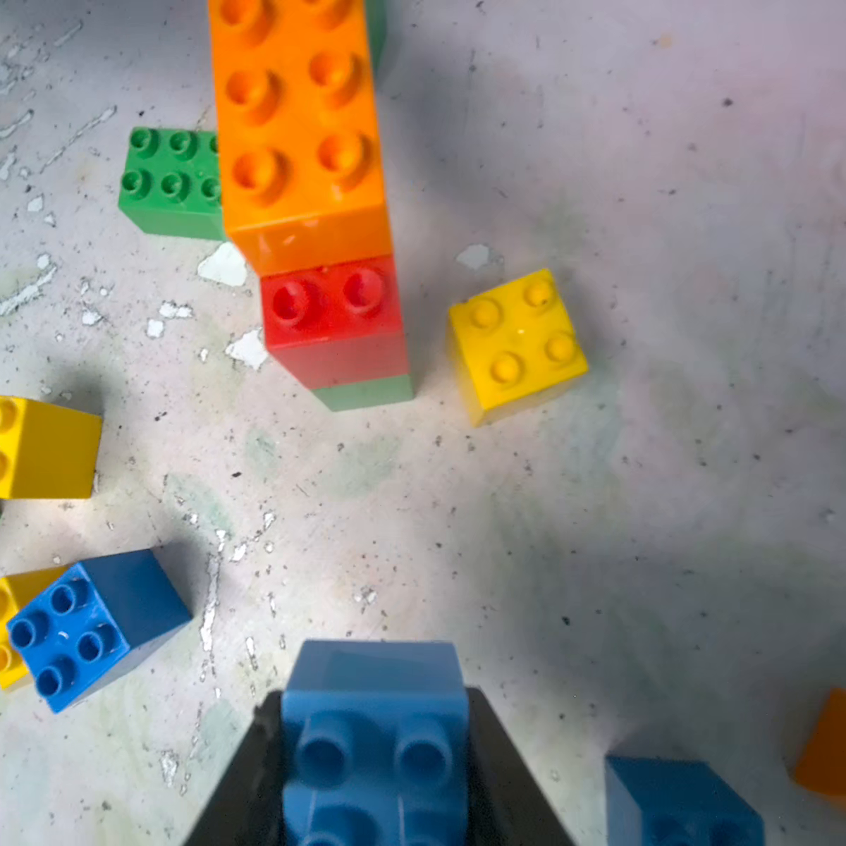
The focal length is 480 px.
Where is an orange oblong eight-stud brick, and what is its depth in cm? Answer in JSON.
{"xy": [302, 124], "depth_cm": 9.0}
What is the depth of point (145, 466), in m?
0.192
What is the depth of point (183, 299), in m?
0.199
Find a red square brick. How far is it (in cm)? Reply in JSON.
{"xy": [334, 323], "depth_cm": 10.7}
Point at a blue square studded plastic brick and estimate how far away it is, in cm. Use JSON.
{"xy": [375, 739], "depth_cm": 7.9}
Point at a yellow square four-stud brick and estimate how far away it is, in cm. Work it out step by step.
Pixel: (517, 341)
Endpoints: (457, 369), (571, 322)
Apparent span = √((571 − 457)² + (369 − 322)²) = 123 px
Real span ≈ 3.5 cm
Distance from the camera = focal length × real span / apparent span = 480 × 3.5 / 123 = 13.7 cm
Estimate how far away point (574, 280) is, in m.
0.180
